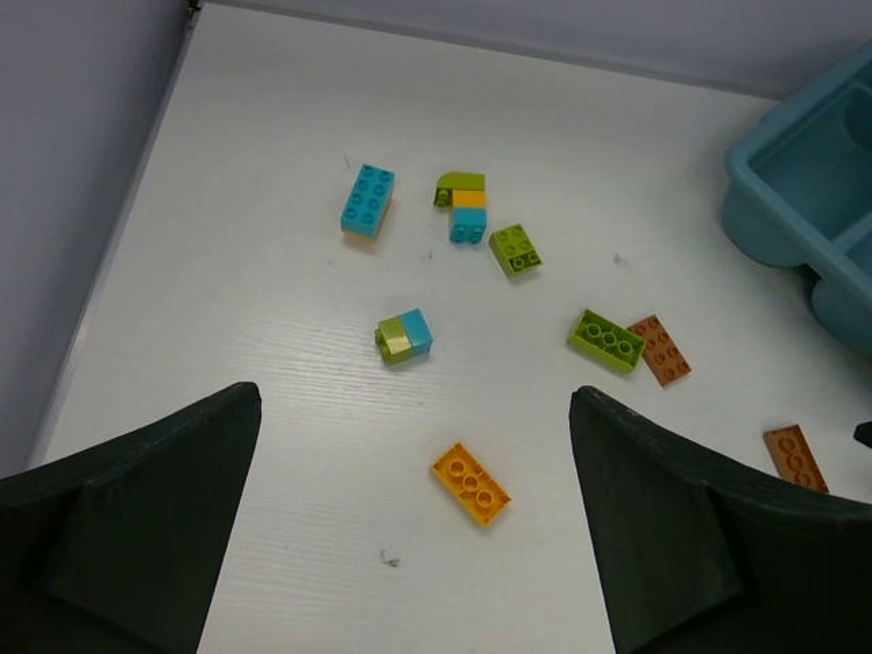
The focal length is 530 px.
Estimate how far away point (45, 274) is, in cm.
43.9
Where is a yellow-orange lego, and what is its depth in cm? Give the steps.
Position in the image: (461, 473)
Endpoints: (444, 455), (497, 514)
Apparent size = sqrt((497 - 444)**2 + (514 - 455)**2) = 79 px
Actual size ~ 6.2 cm
Distance from the camera = focal length * actual size / apparent size = 530 * 6.2 / 79 = 41.6 cm
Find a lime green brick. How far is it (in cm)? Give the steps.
Position in the image: (594, 337)
Endpoints: (575, 325), (638, 359)
Apparent size = sqrt((638 - 575)**2 + (359 - 325)**2) = 72 px
Actual size ~ 6.5 cm
Distance from the camera = focal length * actual size / apparent size = 530 * 6.5 / 72 = 47.8 cm
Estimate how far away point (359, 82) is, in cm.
57.8
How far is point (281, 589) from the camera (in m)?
0.40
